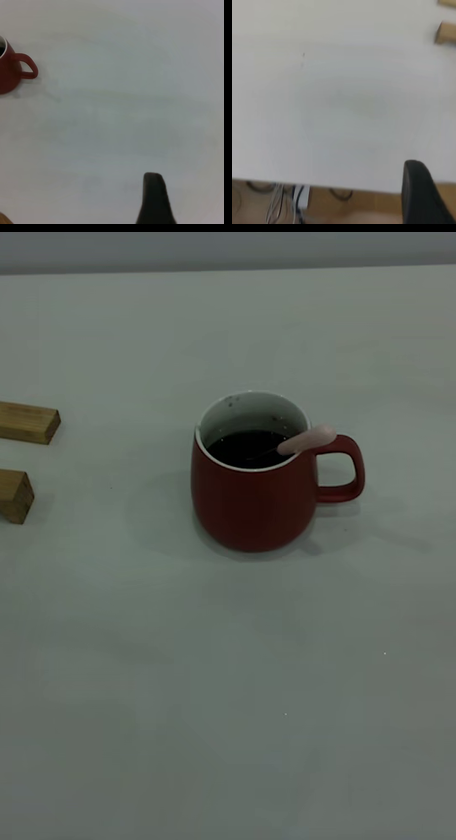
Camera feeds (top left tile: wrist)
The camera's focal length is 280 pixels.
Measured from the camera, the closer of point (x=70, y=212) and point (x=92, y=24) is point (x=70, y=212).
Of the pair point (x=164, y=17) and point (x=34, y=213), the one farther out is point (x=164, y=17).
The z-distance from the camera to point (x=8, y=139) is 0.511 m.
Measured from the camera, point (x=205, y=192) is 0.481 m away.
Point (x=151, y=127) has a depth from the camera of 0.534 m.
